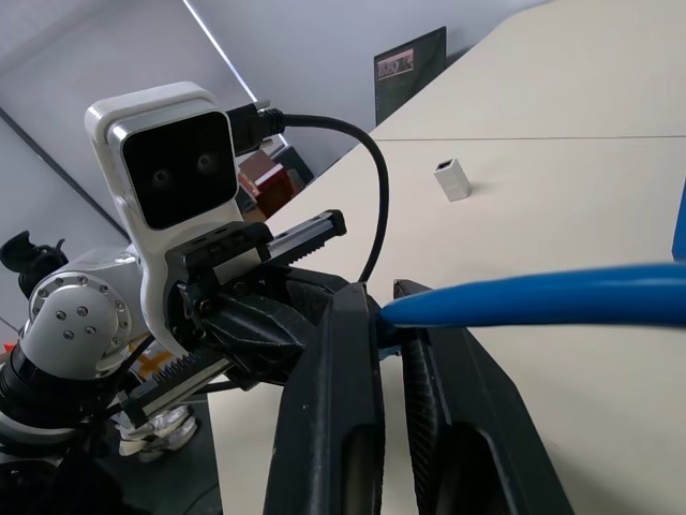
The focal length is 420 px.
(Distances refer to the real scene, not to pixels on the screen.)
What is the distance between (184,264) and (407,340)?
0.322 ft

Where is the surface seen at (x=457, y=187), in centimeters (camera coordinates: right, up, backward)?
(10.7, 6.6, -38.0)

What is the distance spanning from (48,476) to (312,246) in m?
0.23

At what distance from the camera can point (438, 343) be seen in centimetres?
7.1

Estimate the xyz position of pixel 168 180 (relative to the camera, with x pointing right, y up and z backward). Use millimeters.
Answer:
(-59, 28, -146)

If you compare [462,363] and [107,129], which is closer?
[462,363]

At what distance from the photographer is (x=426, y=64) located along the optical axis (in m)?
1.00

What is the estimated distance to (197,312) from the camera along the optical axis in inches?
5.65

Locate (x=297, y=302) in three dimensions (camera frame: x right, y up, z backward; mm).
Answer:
(-15, -15, -151)

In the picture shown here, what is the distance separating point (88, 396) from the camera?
24.9 cm

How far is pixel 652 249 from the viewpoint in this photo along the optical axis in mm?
228

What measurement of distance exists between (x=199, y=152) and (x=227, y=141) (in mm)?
12

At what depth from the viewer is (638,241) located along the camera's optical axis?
237 mm

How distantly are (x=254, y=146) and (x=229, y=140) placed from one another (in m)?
0.02

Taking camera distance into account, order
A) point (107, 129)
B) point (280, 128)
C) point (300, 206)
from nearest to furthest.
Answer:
point (107, 129) < point (280, 128) < point (300, 206)

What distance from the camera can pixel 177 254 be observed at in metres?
0.15

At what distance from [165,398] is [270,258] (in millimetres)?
87

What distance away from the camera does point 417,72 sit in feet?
3.40

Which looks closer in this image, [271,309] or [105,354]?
[271,309]

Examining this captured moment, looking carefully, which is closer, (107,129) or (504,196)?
(107,129)

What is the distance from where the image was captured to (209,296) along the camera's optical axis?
0.15 m

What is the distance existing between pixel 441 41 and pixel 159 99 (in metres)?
0.94

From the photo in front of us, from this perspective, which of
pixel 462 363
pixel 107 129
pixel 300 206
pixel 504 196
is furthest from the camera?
pixel 300 206
